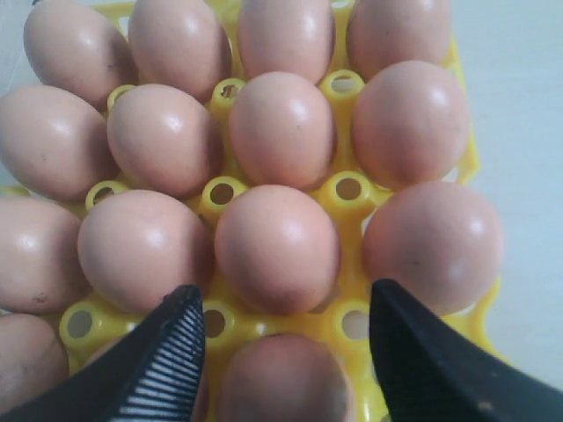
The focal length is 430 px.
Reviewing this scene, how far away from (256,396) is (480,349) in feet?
0.199

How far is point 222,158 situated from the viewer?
0.571 ft

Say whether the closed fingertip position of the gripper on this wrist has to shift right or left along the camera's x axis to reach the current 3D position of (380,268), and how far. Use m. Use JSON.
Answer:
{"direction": "right", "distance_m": 0.030}

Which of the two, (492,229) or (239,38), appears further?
(239,38)

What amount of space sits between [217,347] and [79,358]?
49mm

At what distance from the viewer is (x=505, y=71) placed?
0.230 m

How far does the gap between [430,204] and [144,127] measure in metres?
0.099

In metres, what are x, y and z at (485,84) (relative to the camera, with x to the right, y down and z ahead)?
(0.107, -0.057, 0.228)

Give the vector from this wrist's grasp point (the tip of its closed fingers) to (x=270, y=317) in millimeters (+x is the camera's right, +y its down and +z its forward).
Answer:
(-5, 8, 25)

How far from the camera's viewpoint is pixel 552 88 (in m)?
0.222

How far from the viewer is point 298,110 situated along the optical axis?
0.146m

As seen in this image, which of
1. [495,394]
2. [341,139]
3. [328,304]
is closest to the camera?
[495,394]

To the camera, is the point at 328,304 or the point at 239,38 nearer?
the point at 328,304

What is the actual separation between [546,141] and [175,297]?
0.193 metres

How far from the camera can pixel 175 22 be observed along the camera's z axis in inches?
6.77

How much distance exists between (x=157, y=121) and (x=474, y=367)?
123 mm

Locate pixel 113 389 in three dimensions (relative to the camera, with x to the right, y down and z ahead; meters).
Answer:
(-0.027, 0.031, 0.070)

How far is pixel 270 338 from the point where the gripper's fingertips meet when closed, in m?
0.012

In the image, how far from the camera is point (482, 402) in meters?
0.064

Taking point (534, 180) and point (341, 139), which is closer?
point (341, 139)

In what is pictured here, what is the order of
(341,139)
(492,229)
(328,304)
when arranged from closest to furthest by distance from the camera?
1. (492,229)
2. (328,304)
3. (341,139)

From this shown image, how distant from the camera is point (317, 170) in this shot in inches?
6.13

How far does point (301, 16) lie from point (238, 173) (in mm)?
64

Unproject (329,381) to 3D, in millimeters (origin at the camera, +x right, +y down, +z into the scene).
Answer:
(13, 51, 119)

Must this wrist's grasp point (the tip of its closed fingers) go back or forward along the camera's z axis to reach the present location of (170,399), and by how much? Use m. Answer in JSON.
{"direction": "back", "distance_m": 0.031}

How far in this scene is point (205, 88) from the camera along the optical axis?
18.5cm

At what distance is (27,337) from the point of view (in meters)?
0.144
